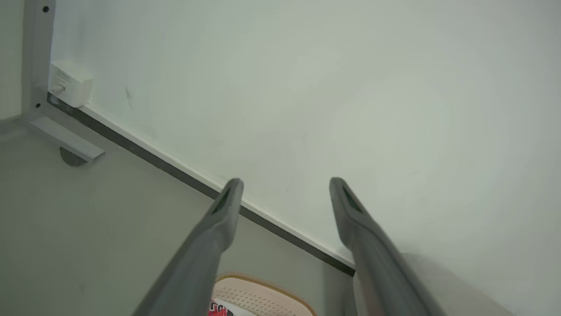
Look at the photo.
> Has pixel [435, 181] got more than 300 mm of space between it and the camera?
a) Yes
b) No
a)
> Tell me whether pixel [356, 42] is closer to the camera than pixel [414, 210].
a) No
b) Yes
b)
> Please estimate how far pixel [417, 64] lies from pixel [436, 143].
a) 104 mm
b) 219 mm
b)
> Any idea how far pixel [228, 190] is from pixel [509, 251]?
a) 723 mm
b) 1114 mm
b)
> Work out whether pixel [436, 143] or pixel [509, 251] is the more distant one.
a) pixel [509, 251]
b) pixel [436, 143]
a)
